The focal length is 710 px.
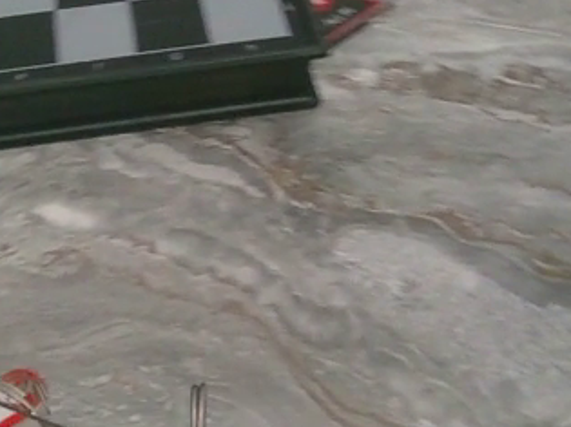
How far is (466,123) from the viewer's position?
1.333 ft

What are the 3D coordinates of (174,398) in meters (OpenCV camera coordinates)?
(-0.049, 0.081, 0.307)

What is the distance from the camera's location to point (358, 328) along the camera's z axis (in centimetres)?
33.4

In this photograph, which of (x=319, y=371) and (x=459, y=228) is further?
(x=459, y=228)

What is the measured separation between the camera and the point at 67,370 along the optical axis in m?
0.309

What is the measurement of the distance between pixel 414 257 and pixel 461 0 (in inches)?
7.48

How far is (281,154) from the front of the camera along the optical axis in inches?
15.13

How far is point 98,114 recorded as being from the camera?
1.216 feet

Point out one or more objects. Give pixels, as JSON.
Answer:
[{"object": "keyring", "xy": [194, 413]}]

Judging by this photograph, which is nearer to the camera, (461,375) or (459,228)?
(461,375)

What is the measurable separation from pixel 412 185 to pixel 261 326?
113mm

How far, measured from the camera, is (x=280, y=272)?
346 mm

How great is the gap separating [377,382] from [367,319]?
30 millimetres

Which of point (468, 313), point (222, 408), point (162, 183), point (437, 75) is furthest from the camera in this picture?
point (437, 75)

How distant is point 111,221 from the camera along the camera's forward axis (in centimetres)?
35.3

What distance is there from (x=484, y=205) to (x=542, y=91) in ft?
0.296

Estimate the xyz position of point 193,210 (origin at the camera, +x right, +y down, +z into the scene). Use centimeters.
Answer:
(-4.8, -0.1, 36.1)

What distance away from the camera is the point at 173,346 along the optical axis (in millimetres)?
321
